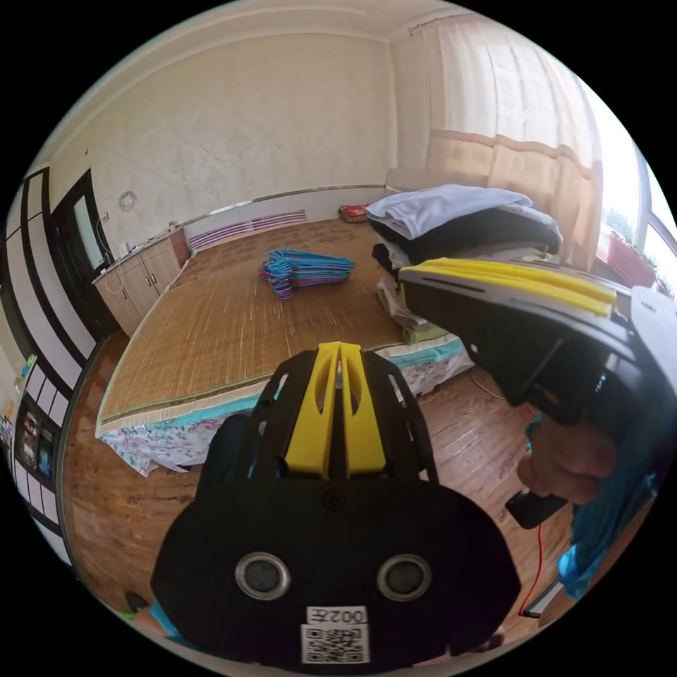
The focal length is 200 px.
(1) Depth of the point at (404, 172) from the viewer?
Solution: About 177.7 centimetres.
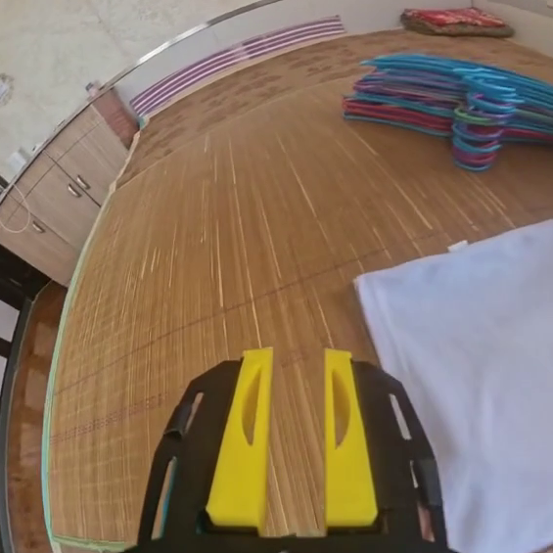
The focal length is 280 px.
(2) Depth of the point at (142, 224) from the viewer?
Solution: About 69.0 centimetres.
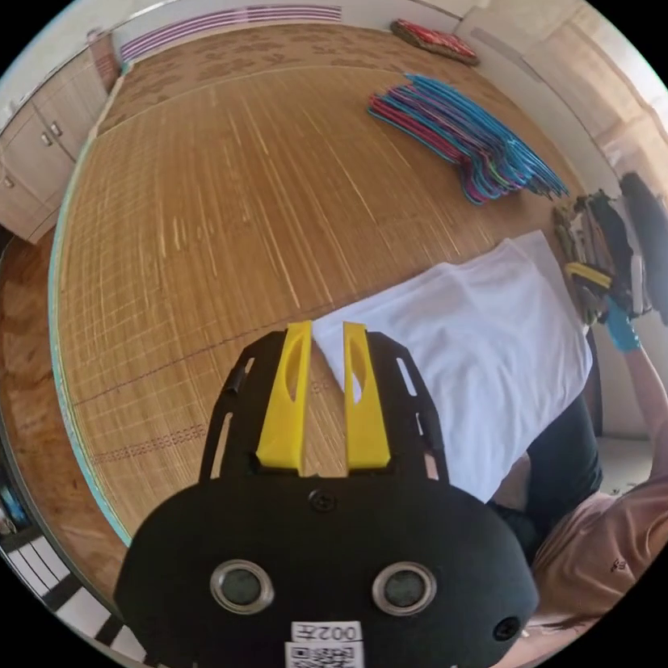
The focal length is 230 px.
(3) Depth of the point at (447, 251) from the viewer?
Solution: About 37.9 centimetres.
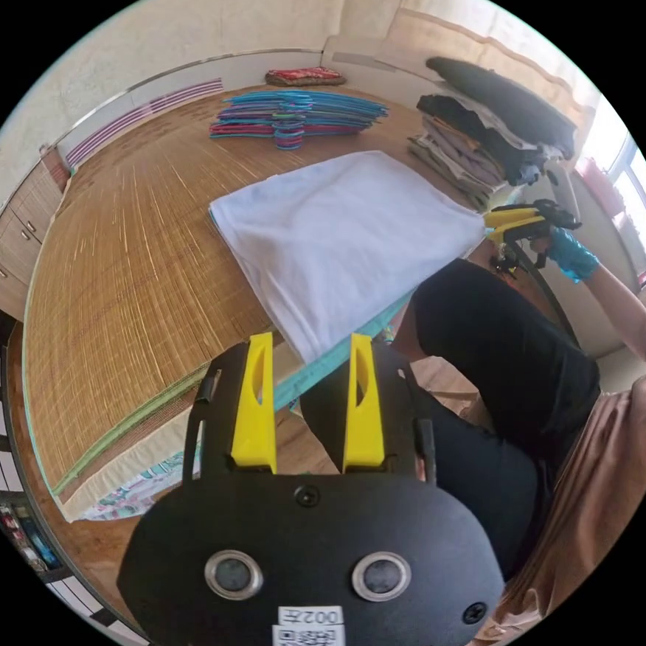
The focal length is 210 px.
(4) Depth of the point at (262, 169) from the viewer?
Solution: About 40.3 centimetres.
